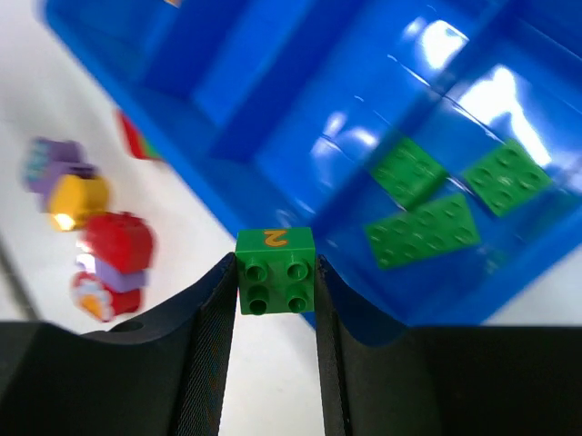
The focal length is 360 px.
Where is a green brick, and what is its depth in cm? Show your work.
Pixel: (275, 258)
Opposite edges: (274, 229), (278, 313)
Size in the image = √((278 − 274)² + (313 − 229)²) = 84 px
True size ≈ 3.4 cm
Depth = focal length × true size ÷ size in the image = 360 × 3.4 ÷ 84 = 14.6 cm
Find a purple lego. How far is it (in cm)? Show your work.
Pixel: (120, 282)
Opposite edges: (95, 272), (144, 284)
Size in the image = √((144 − 95)² + (284 − 272)²) = 50 px
True size ≈ 4.6 cm
Depth = focal length × true size ÷ size in the image = 360 × 4.6 ÷ 50 = 33.1 cm
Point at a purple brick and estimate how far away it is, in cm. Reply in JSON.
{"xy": [57, 170], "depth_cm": 35.0}
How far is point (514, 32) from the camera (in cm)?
19.9
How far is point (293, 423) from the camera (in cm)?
29.0
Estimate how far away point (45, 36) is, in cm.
39.4
